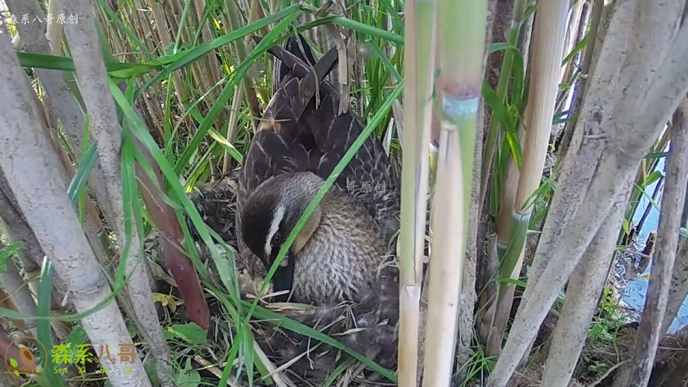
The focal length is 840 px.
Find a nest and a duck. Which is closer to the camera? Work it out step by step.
Nest: pixel (324, 318), depth ≈ 85.4 cm
Duck: pixel (334, 227), depth ≈ 95.8 cm
Comparison: 85.4 < 95.8
Closer: nest
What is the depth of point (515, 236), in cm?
72.9
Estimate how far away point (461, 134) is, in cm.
49.2
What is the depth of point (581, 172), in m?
0.561
